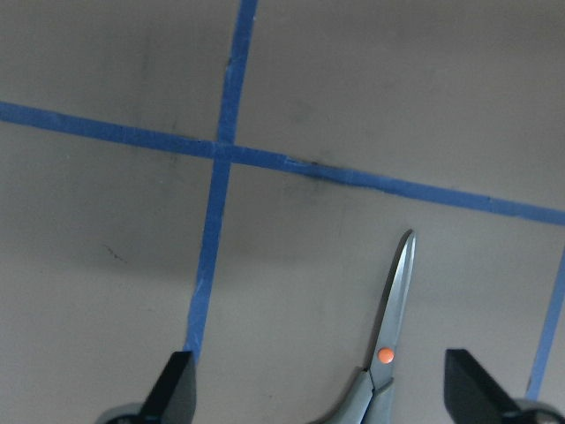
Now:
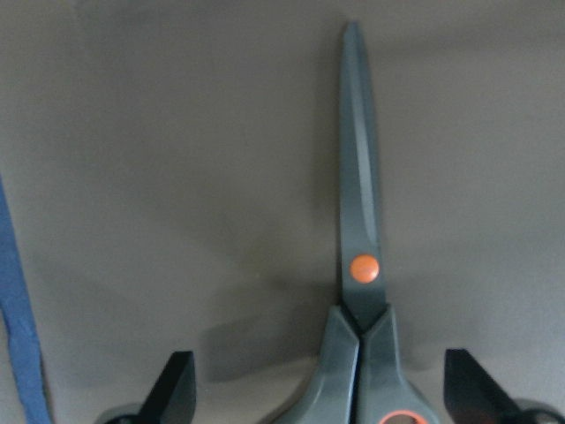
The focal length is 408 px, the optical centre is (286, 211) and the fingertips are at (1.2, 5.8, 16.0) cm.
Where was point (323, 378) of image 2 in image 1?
[347, 409]
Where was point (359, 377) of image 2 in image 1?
[366, 415]
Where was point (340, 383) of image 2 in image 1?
[355, 414]
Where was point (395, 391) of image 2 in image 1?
out of view
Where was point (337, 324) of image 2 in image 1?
[363, 382]
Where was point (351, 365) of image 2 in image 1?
[364, 406]
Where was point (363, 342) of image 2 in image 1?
[374, 396]
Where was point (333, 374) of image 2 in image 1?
[353, 409]
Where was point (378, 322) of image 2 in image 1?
[385, 388]
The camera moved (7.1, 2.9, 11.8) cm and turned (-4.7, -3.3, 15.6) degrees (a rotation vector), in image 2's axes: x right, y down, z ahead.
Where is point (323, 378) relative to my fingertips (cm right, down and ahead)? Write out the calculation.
Match in image 1: (347, 409)
Lens distortion: small
Corrected for the turn = (347, 409) rotated by (4.7, 3.3, -15.6) degrees = (414, 346)
Disparity in x = 414 - 323 = 91 px
Pixels from centre = 414 - 286 = 128 px
Depth = (focal length * move right - pixels from centre * move ahead) / disparity = (408 * 7.1 - 128 * 11.8) / 91 = (2896.8 - 1510.4) / 91 = 1386.4 / 91 = 15.2 cm
Right of the camera = (x - centre x) * depth / focal length = (323 - 286) * 15.2 / 408 = 1.4 cm
Down from the camera = (y - centre y) * depth / focal length = (378 - 211) * 15.2 / 408 = 6.2 cm
Offset = (right, down, depth) - fingertips = (1.4, 6.2, 15.2) - (1.2, 5.8, 16.0) = (0.2, 0.4, -0.8) cm
If I closed now, would that point be between the fingertips? yes
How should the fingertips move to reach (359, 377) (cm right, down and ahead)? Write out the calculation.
Match in image 1: (366, 415)
Lens distortion: small
Corrected for the turn = (366, 415) rotated by (4.7, 3.3, -15.6) degrees = (434, 347)
Disparity in x = 434 - 359 = 75 px
Pixels from centre = 434 - 286 = 148 px
Depth = (focal length * move right - pixels from centre * move ahead) / disparity = (408 * 7.1 - 148 * 11.8) / 75 = (2896.8 - 1746.4) / 75 = 1150.4 / 75 = 15.3 cm
Right of the camera = (x - centre x) * depth / focal length = (359 - 286) * 15.3 / 408 = 2.7 cm
Down from the camera = (y - centre y) * depth / focal length = (377 - 211) * 15.3 / 408 = 6.2 cm
Offset = (right, down, depth) - fingertips = (2.7, 6.2, 15.3) - (1.2, 5.8, 16.0) = (1.5, 0.4, -0.7) cm
If I closed now, would that point be between the fingertips? yes
